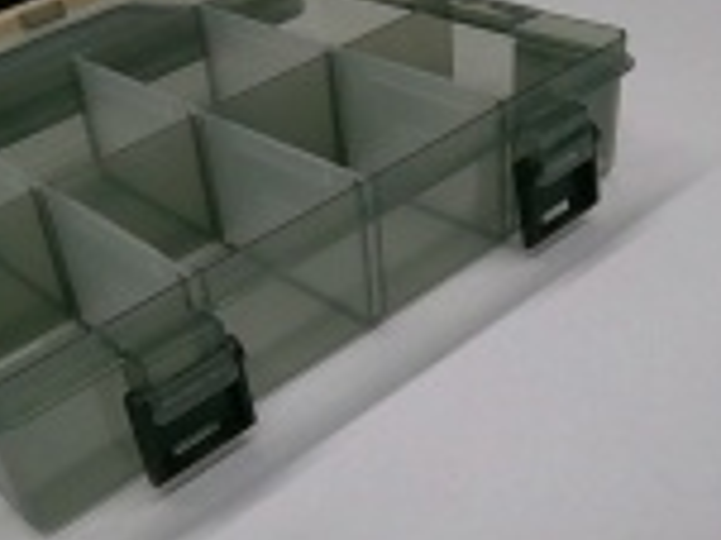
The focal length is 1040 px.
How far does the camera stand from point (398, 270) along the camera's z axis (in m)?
0.252

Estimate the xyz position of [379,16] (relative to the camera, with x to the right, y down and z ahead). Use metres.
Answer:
(0.005, -0.080, 0.342)

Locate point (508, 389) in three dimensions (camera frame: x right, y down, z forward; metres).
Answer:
(0.032, 0.027, 0.232)

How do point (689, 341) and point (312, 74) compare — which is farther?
point (312, 74)

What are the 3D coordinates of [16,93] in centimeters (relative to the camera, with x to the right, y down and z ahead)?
(-10.1, -5.2, 30.2)

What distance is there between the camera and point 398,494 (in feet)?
0.679

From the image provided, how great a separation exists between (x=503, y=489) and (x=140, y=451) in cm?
7.3

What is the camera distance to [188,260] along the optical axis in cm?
28.4

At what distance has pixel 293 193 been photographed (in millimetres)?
255

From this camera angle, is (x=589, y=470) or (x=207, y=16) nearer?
(x=589, y=470)

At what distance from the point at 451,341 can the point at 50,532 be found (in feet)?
0.333

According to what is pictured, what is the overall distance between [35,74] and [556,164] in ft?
0.500

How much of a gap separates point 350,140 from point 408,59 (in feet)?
0.103

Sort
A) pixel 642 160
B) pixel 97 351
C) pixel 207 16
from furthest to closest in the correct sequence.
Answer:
pixel 207 16 > pixel 642 160 > pixel 97 351

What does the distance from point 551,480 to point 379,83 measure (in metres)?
0.127

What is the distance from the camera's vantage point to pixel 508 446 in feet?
0.709

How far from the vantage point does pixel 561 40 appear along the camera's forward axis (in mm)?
299

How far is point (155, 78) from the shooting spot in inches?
13.19

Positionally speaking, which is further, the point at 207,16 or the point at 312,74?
the point at 207,16

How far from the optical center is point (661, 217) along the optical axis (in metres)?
0.286

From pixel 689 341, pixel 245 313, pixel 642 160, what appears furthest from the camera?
pixel 642 160

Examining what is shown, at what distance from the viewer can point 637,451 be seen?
21.3 cm

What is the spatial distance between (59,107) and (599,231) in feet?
0.531
